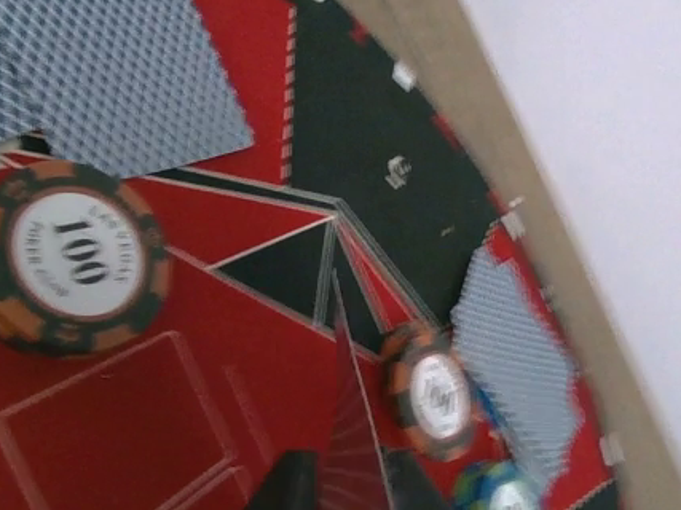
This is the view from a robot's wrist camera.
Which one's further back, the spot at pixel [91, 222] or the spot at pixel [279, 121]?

The spot at pixel [279, 121]

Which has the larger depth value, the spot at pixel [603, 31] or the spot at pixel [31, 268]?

The spot at pixel [603, 31]

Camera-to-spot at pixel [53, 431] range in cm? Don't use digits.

Twelve centimetres

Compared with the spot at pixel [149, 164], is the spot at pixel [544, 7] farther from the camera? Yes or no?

Yes

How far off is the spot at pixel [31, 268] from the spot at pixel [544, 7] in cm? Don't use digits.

Thirty-four centimetres

